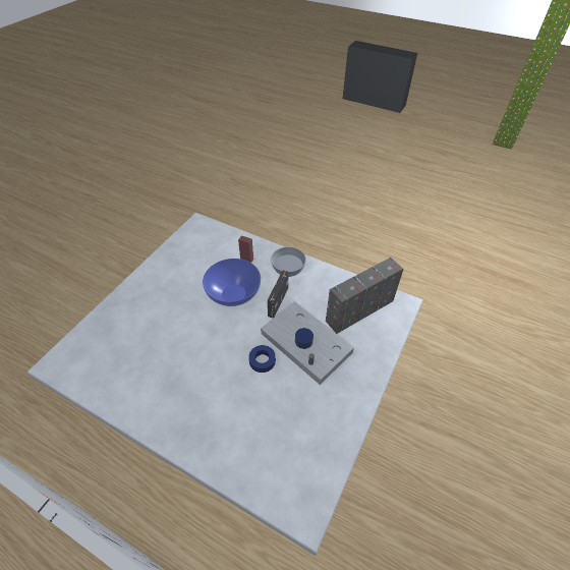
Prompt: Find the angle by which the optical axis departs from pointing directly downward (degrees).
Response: 40°

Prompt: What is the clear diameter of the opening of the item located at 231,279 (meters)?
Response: 0.139 m

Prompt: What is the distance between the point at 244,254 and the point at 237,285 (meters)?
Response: 0.090 m

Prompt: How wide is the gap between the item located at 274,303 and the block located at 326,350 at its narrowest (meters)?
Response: 0.011 m

